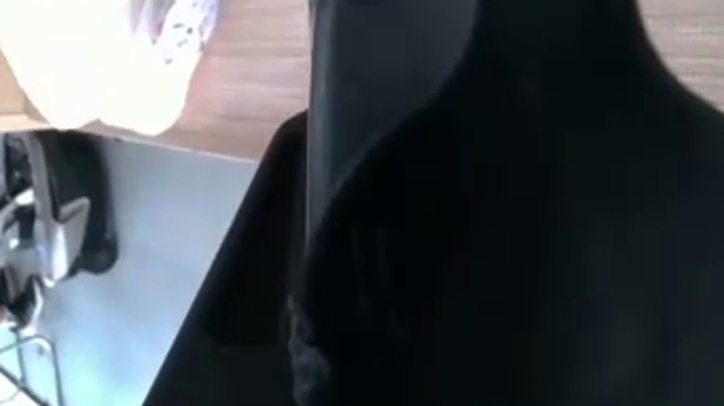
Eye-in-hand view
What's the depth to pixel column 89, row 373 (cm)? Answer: Pixel column 89, row 373 sits about 283.8 centimetres away.
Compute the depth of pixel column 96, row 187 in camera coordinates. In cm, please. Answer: The camera is 244.8 centimetres from pixel column 96, row 187.
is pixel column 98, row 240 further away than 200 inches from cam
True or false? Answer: False.
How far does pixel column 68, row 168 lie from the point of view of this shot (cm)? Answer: It's roughly 237.8 centimetres from the lens.
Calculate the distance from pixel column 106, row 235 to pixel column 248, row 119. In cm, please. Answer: Around 208.5 centimetres, point to point.
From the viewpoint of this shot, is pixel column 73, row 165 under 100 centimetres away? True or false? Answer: False.
